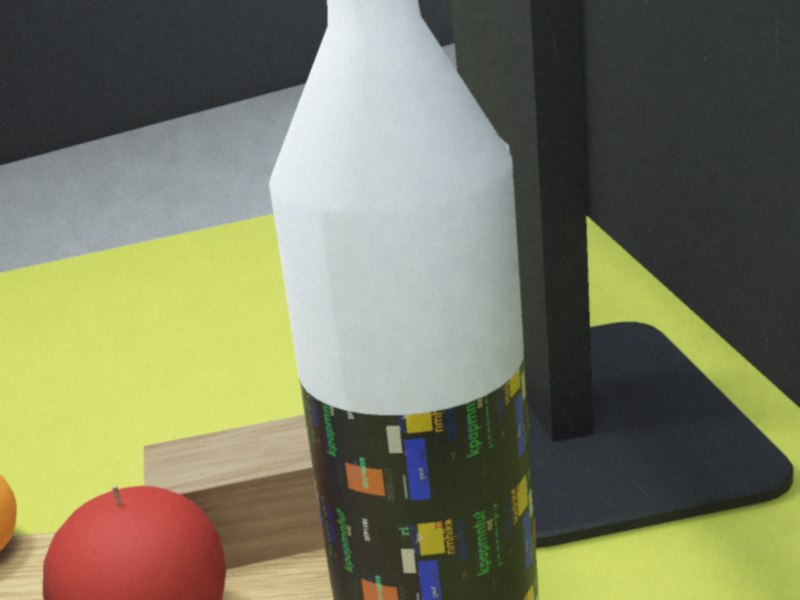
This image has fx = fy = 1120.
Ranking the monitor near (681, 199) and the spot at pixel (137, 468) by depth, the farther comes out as the spot at pixel (137, 468).
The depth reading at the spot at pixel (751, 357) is forty-three centimetres.
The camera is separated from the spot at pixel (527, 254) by sixty-three centimetres.
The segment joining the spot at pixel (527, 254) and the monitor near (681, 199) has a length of seventeen centimetres.
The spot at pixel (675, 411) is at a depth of sixty-six centimetres.
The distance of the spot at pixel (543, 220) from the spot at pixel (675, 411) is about sixteen centimetres.
